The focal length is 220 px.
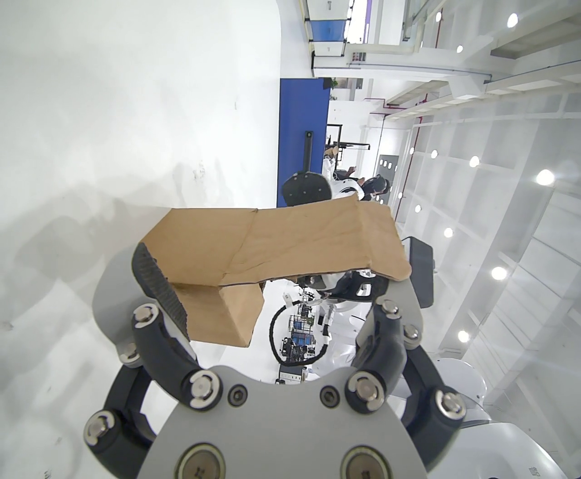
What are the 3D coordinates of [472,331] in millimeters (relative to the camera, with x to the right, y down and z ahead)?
(4180, 1915, 4529)

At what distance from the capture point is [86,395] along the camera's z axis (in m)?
0.123

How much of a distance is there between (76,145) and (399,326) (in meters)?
0.174

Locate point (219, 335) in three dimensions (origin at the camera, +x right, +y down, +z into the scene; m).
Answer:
(-0.046, 0.067, 0.158)

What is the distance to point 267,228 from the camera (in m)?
0.143

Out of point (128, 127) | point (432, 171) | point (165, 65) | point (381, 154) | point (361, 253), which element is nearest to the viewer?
point (361, 253)

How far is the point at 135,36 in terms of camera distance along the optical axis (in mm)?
126

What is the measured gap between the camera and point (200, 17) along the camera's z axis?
7.40 inches

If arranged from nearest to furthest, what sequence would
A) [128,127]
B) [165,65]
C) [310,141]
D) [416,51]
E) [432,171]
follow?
[128,127] → [165,65] → [310,141] → [416,51] → [432,171]

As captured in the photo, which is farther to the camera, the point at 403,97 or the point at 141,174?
the point at 403,97

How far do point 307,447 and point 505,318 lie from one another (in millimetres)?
5574

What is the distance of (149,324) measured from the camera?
2.81 inches

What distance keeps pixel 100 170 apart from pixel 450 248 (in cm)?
639.9

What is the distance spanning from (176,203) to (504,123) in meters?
6.059

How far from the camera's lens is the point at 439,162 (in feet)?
17.812

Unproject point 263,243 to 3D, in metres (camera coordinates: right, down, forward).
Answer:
(-0.012, -0.001, 0.134)

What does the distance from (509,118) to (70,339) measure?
19.911ft

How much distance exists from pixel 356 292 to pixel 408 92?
7620 millimetres

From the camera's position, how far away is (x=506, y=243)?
151.37 inches

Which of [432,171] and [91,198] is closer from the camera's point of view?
[91,198]

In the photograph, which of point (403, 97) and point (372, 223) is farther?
point (403, 97)

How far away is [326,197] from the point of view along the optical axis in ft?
0.788

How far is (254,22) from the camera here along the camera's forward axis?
315 mm
